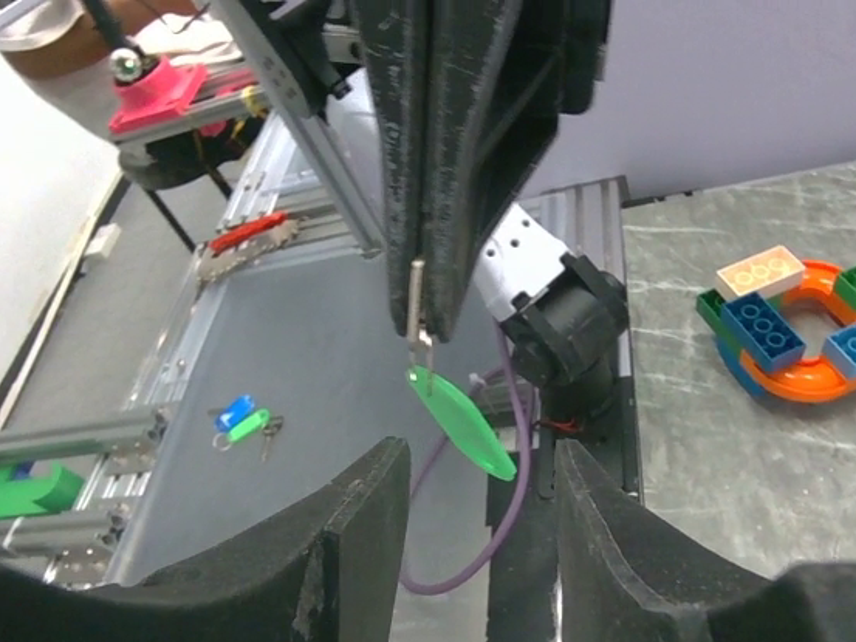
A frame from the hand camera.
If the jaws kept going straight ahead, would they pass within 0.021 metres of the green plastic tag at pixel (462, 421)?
yes
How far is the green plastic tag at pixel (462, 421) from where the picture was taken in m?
0.166 metres
